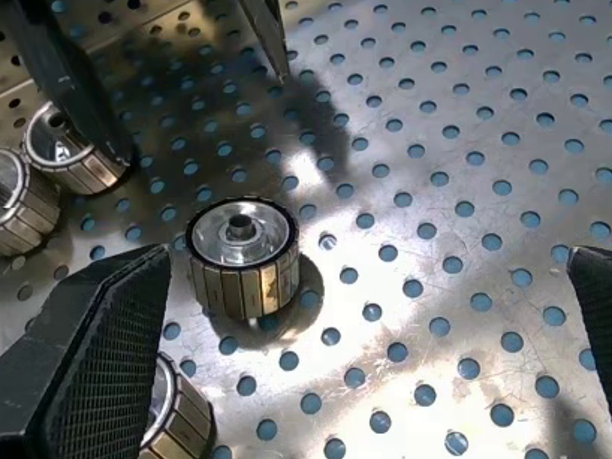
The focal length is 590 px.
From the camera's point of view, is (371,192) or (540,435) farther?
(371,192)

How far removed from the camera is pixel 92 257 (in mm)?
213

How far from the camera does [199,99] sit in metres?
0.243

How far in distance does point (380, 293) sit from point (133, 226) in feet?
0.309

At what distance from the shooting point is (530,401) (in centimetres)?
16.0

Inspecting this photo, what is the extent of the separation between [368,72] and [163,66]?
0.301 feet

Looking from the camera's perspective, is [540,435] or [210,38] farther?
[210,38]

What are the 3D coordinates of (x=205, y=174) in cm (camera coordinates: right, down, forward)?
(-3.8, -2.1, 22.1)

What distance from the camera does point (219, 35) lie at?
25.9 cm

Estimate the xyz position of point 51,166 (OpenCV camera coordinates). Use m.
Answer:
(-0.091, -0.022, 0.208)

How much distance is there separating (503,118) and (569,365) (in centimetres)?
8.8

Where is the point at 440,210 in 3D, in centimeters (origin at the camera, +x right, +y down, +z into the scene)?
(4.4, -0.6, 19.3)

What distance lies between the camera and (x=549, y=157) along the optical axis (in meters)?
0.195

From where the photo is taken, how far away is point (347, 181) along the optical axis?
0.206m

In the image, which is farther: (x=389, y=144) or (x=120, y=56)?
(x=120, y=56)

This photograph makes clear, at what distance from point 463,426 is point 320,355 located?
0.044 m

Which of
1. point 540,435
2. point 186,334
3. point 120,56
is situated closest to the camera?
point 540,435

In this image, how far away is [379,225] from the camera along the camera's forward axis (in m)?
0.195

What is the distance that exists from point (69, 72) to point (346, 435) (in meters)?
0.138

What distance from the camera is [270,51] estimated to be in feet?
0.610

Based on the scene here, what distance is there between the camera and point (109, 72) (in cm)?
26.1

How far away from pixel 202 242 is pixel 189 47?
0.124 metres

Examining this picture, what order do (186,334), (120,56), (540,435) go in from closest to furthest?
(540,435)
(186,334)
(120,56)
